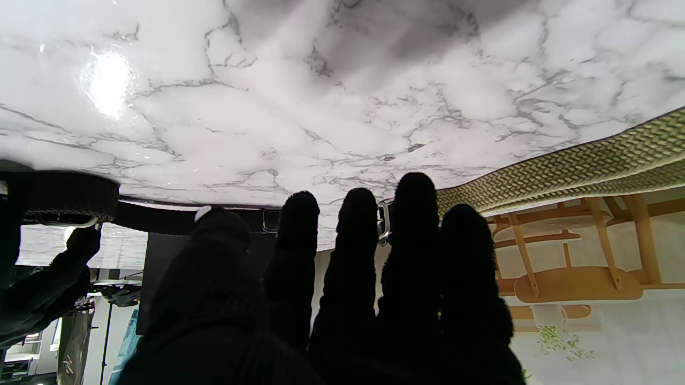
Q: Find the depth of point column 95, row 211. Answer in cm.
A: 24.1
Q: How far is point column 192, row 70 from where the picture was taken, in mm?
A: 141
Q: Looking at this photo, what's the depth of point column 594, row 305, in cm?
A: 48.0
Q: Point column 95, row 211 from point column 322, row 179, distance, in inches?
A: 7.6
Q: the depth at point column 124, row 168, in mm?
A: 237
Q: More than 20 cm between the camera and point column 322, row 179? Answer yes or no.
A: Yes
